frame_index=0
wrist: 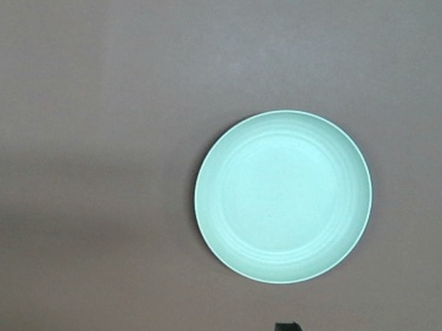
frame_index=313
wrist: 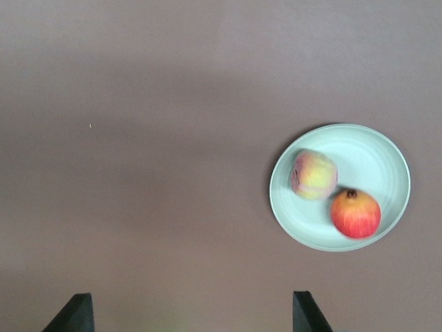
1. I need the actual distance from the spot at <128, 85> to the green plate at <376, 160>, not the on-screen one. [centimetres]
~43.6 cm.
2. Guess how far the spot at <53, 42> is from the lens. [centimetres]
~57.7 cm.
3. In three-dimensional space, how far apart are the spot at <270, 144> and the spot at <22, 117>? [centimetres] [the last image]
~46.2 cm.
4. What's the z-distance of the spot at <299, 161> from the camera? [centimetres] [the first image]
~62.9 cm.
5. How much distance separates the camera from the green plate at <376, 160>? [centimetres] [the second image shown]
~56.6 cm.
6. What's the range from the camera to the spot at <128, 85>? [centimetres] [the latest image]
~58.3 cm.
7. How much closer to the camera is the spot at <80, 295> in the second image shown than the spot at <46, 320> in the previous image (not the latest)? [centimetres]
48.9 cm.
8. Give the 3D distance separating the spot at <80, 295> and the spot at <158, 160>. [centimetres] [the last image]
~48.5 cm.
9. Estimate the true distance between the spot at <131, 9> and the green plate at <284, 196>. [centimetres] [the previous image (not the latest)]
~31.1 cm.
